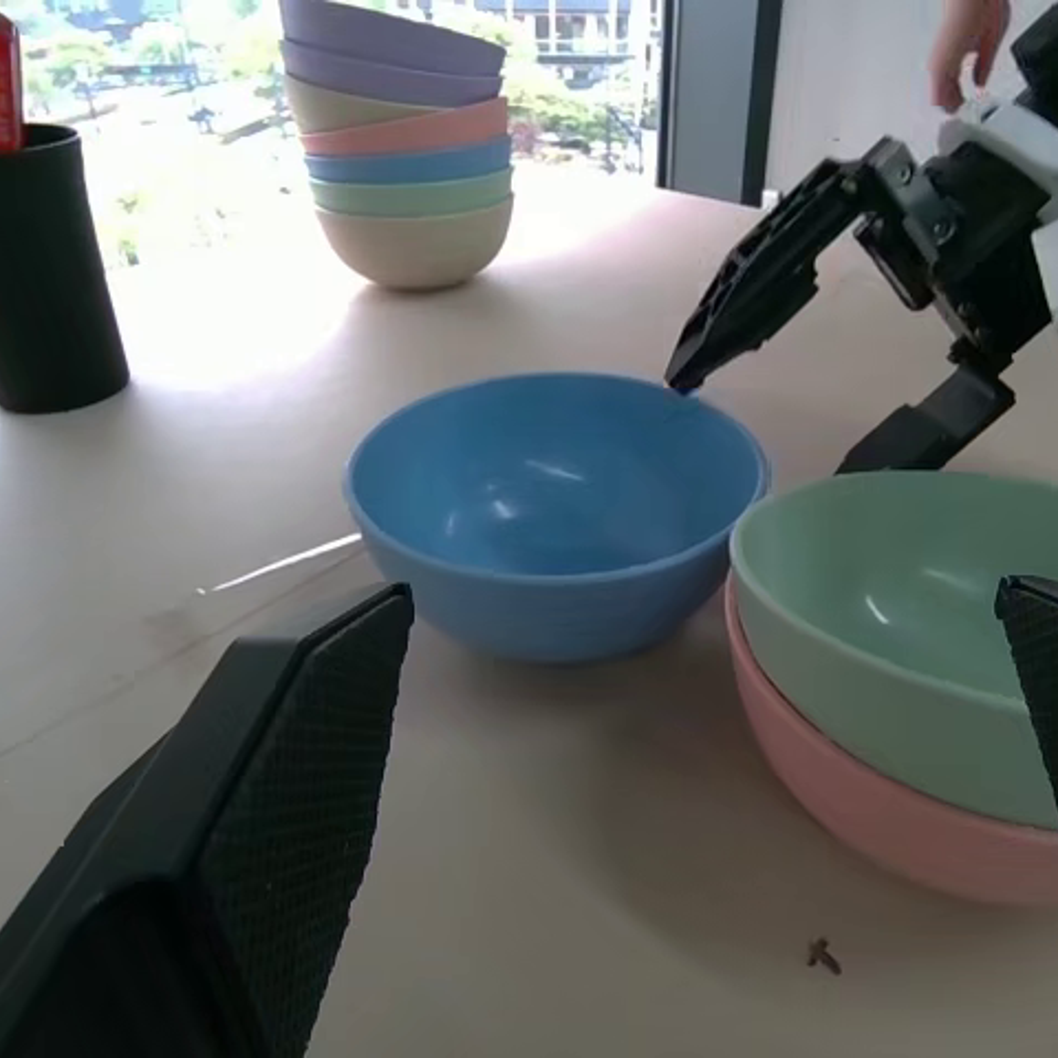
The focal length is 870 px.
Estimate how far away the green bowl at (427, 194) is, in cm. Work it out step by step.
Physical span ≈ 12.0 cm
Edge pixels: (317, 200), (510, 190)
Span in pixels = sqrt((510 - 317)^2 + (200 - 190)^2) = 193 px
Depth = focal length * physical span / span in pixels = 870 * 12.0 / 193 = 54.1 cm
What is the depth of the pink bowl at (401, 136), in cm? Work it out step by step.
Physical span ≈ 11.9 cm
Edge pixels: (312, 154), (507, 116)
Span in pixels = sqrt((507 - 312)^2 + (154 - 116)^2) = 199 px
Depth = focal length * physical span / span in pixels = 870 * 11.9 / 199 = 52.0 cm
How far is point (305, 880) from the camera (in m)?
0.07
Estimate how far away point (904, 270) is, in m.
0.28
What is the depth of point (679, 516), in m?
0.32
